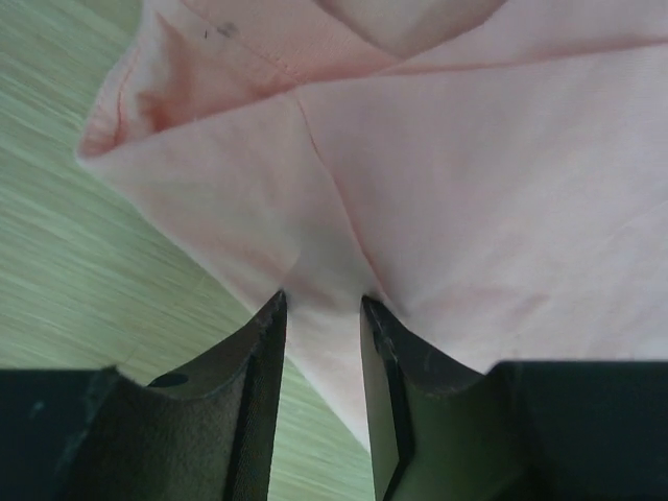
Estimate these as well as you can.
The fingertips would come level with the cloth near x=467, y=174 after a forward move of 2.2 centimetres.
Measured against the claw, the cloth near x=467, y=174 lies right.
